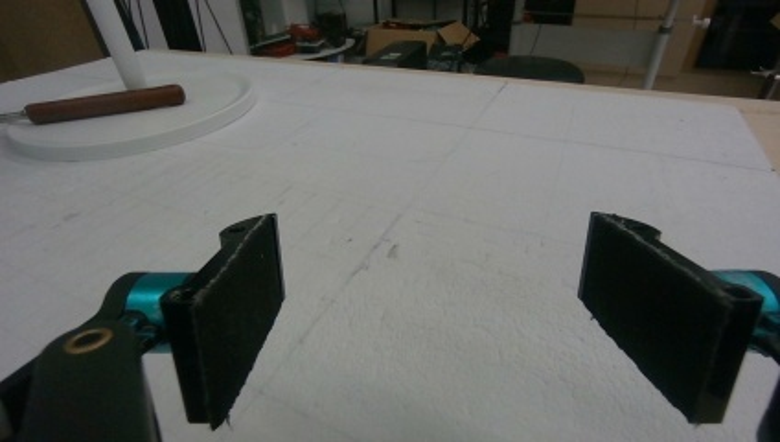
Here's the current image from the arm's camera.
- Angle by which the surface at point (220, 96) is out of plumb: 89 deg
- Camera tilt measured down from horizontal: 35 deg
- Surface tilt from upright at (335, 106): 90 deg
